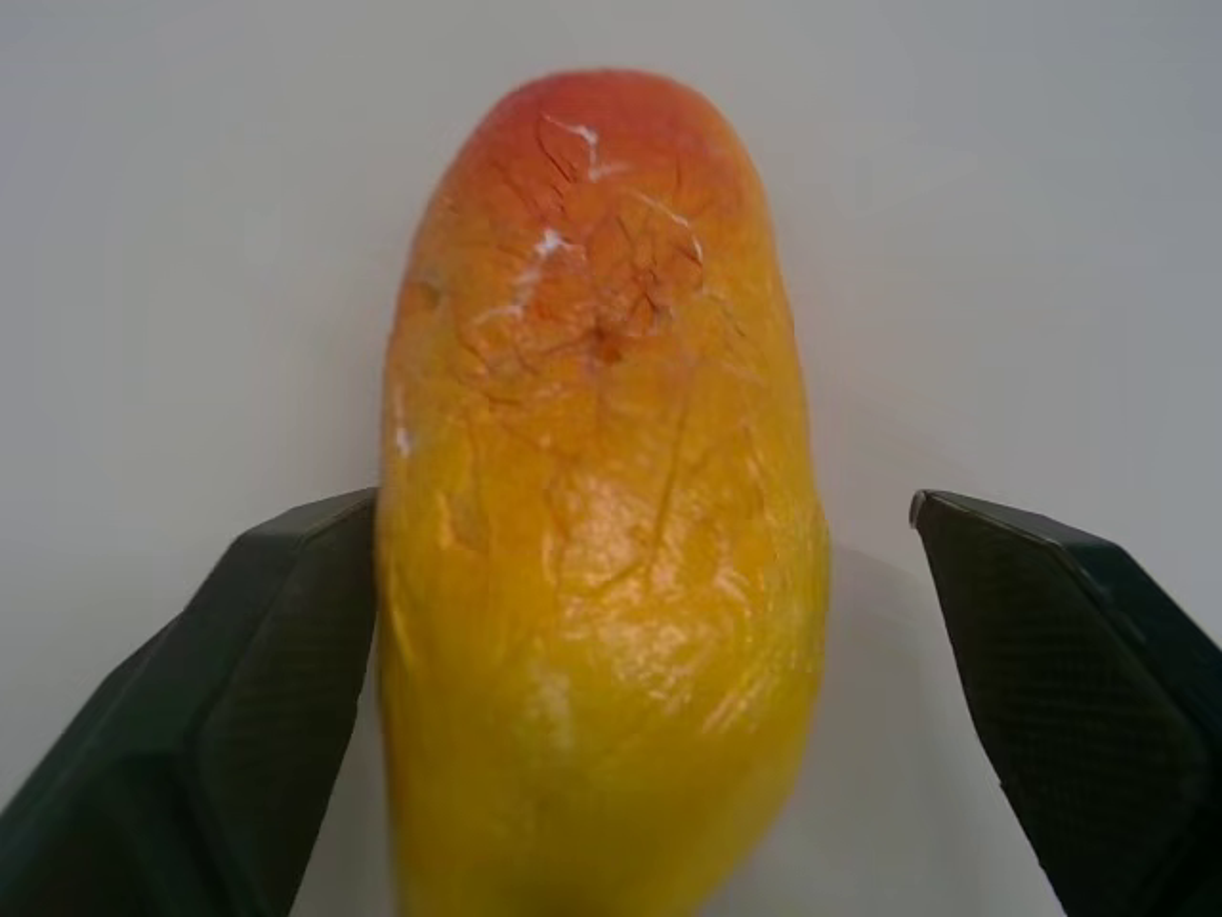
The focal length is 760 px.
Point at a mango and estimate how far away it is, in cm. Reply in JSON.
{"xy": [602, 516], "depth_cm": 6.6}
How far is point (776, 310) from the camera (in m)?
0.09
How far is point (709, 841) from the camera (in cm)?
6.6
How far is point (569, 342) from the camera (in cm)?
7.2
